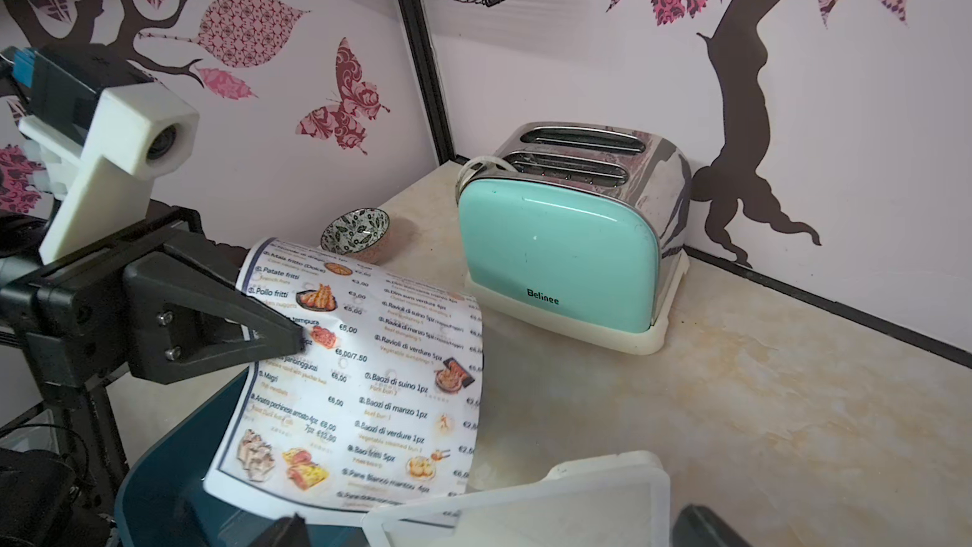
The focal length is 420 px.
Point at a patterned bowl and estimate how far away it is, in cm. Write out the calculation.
Location: (352, 237)
Edges: (330, 224), (382, 237)
Apparent size = √((382 − 330)² + (237 − 224)²) = 54 px
Actual size ≈ 9.5 cm
Distance = focal length × actual size ÷ apparent size = 420 × 9.5 ÷ 54 = 73.9 cm
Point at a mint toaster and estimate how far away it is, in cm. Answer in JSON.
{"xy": [573, 227], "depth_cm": 43.7}
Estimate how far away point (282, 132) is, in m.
0.74
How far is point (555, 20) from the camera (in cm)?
61.2
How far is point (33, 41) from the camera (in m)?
0.52
